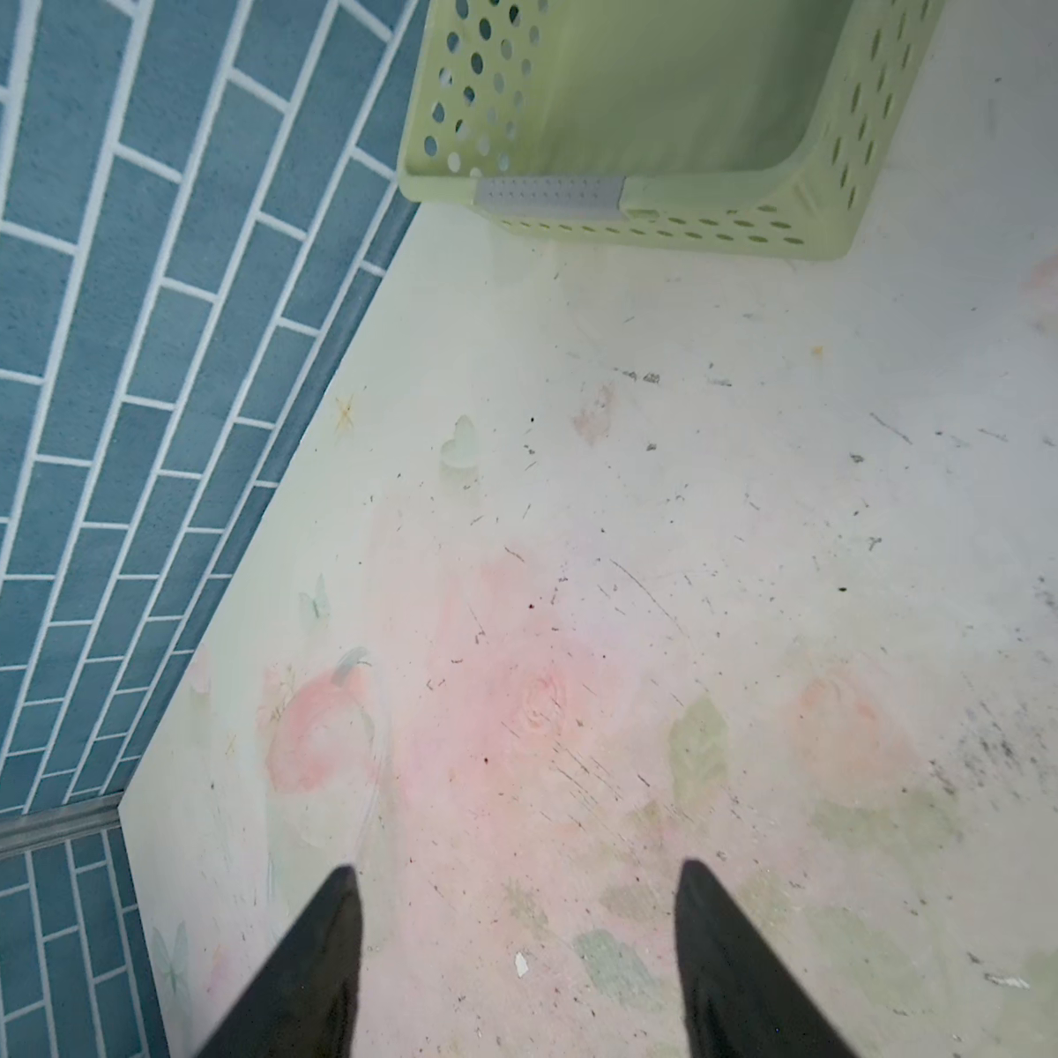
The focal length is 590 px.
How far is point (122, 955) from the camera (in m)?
0.708
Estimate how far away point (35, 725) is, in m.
0.638
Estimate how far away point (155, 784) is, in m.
0.712
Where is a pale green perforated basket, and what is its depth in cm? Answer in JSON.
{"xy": [656, 122], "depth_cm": 30.2}
